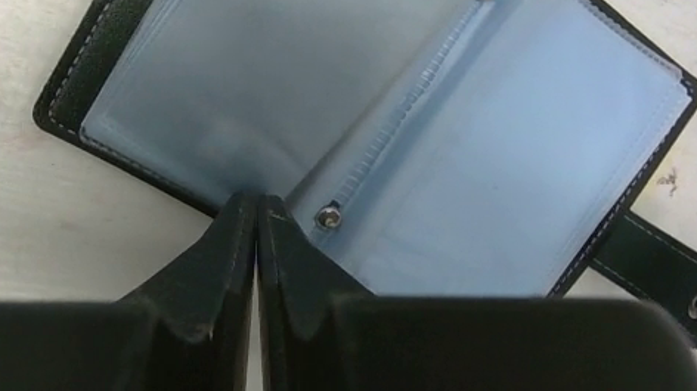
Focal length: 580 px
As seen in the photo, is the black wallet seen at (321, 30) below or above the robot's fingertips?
above
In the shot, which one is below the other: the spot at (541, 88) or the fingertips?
the fingertips
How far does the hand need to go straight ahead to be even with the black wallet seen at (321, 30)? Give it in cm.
2.5 centimeters
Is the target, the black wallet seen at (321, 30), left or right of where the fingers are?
right
